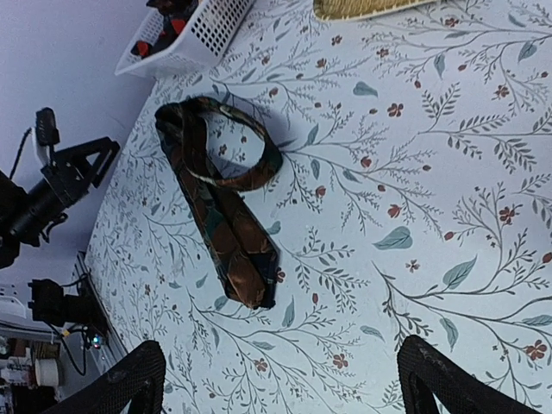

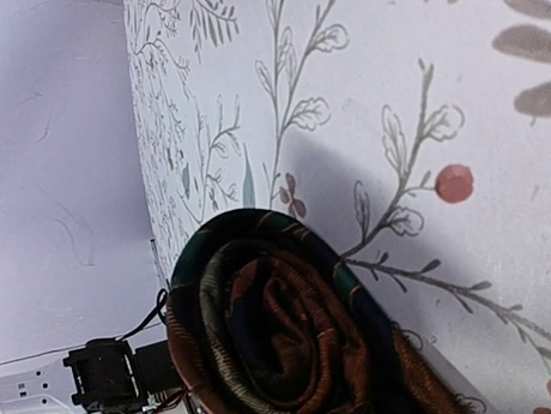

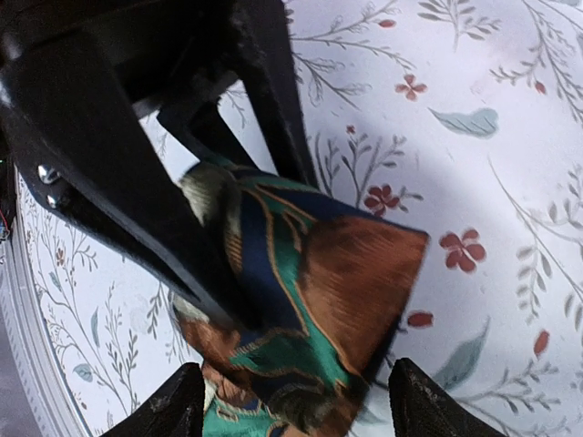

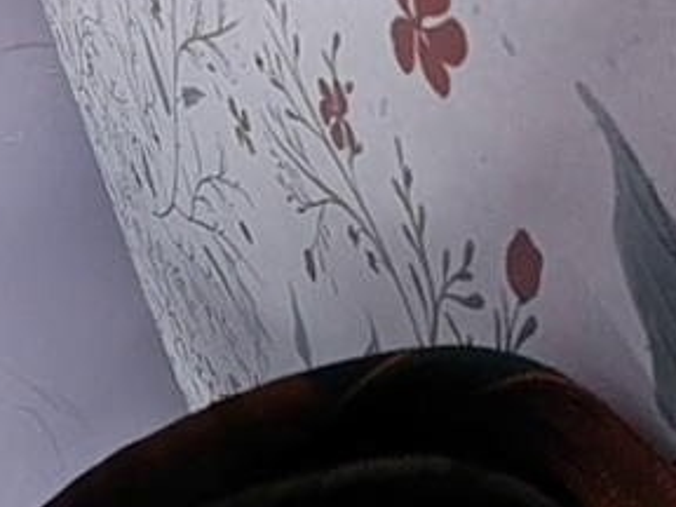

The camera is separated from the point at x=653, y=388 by 72 mm.
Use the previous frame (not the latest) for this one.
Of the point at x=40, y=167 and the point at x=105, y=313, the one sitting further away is the point at x=105, y=313.
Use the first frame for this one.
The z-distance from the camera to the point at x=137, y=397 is 76 mm.
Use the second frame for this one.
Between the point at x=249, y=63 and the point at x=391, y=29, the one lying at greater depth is the point at x=249, y=63.
